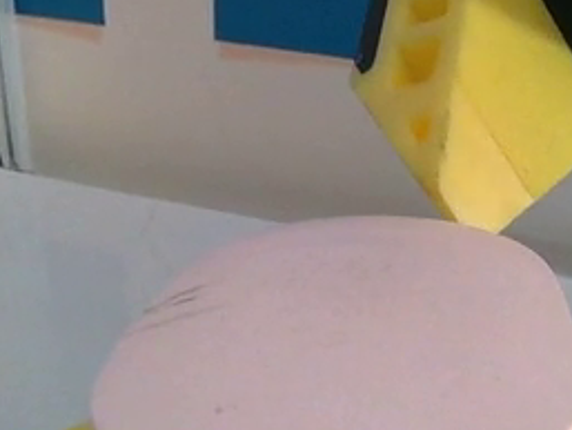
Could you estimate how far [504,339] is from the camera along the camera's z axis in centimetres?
7.3

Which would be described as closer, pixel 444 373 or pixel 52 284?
pixel 444 373

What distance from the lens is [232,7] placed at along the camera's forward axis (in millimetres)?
760

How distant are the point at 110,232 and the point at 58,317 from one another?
0.389ft

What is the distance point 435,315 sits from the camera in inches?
3.04

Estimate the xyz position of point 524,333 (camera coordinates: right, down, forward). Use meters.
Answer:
(0.020, 0.010, 0.075)

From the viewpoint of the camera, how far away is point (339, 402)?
6.6cm

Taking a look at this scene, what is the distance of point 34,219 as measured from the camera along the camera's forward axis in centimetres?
75.3

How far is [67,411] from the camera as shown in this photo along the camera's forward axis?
54.7cm

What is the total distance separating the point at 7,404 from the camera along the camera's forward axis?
55.4 centimetres

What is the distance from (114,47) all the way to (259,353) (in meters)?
0.783

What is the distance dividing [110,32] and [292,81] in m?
0.182

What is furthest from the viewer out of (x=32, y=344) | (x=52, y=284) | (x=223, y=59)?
(x=223, y=59)

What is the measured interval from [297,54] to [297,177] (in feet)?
0.388

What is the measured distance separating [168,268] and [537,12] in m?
0.547

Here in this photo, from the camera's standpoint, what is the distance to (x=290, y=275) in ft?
0.277

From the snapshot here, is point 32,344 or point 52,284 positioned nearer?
point 32,344

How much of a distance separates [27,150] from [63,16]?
154mm

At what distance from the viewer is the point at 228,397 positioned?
0.068m

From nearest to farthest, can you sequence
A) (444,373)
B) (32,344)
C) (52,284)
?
(444,373) → (32,344) → (52,284)

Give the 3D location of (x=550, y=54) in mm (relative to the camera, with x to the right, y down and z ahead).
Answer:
(52, -31, 165)

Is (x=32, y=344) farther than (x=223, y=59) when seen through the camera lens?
No

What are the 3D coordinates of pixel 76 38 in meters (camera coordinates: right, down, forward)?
(-0.198, -0.168, 0.830)
